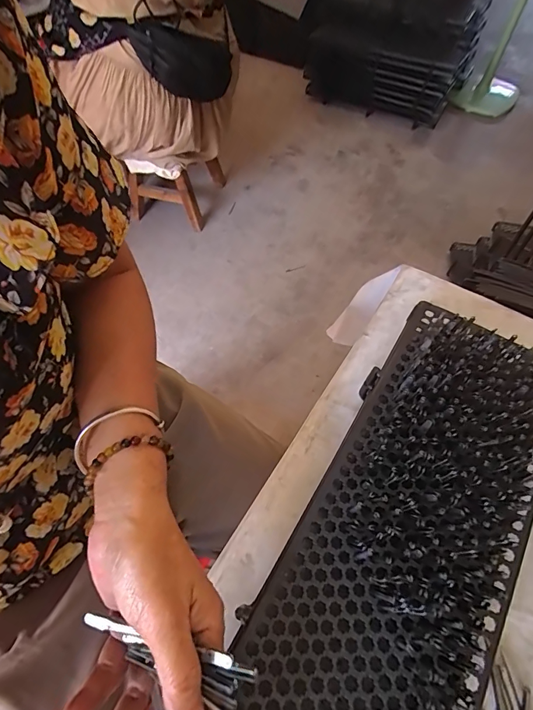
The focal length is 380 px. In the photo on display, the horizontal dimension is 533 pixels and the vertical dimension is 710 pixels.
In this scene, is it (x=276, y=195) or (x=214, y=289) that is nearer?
(x=214, y=289)

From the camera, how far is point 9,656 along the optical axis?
30.1 cm

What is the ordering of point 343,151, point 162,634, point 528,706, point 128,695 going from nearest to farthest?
point 162,634
point 128,695
point 528,706
point 343,151

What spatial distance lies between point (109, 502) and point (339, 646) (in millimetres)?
171

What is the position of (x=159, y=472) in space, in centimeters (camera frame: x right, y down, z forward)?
(-6.9, 7.5, 24.5)

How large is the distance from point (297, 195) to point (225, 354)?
2.306ft

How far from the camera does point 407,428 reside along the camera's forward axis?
305 mm

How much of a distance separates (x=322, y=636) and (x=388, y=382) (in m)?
0.191

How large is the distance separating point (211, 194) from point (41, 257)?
134.8 centimetres

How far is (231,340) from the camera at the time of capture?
113.3 cm

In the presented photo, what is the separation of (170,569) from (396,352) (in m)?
0.248

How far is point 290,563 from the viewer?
262 millimetres

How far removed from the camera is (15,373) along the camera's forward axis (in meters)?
0.213

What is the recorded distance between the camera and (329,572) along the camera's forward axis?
10.27 inches

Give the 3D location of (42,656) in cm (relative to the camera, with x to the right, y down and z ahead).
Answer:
(-18.3, 24.6, 31.1)

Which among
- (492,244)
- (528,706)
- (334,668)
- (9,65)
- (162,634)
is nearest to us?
(9,65)

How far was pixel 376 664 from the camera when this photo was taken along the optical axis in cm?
23.8

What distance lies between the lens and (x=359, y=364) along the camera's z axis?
407 millimetres

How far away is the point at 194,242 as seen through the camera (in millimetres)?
1338

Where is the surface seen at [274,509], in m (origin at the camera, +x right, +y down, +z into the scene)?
(0.007, 0.136, 0.336)

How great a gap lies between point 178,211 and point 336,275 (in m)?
0.596

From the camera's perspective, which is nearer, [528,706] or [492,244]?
[528,706]

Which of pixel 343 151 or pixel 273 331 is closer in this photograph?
pixel 273 331
